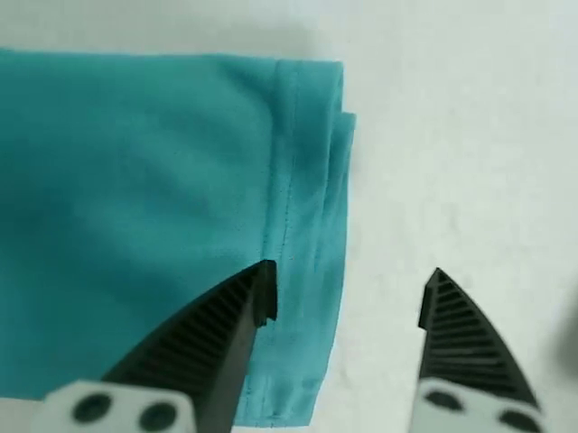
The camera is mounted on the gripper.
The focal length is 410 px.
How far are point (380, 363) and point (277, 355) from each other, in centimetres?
4.8 cm

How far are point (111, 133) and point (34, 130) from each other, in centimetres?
2.9 cm

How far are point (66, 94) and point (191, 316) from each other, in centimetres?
9.9 cm

